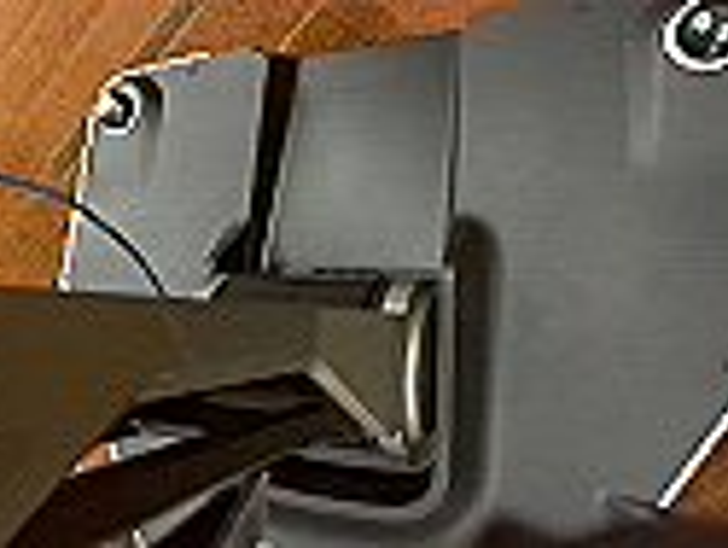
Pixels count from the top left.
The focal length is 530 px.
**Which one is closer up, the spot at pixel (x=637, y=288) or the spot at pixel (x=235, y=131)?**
Should be the spot at pixel (x=637, y=288).

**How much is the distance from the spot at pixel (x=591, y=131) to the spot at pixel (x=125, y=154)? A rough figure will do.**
Looks like 45 cm.

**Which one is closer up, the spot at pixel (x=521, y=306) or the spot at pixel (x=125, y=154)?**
Should be the spot at pixel (x=521, y=306).

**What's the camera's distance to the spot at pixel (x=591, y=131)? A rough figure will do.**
Estimated at 40 cm.

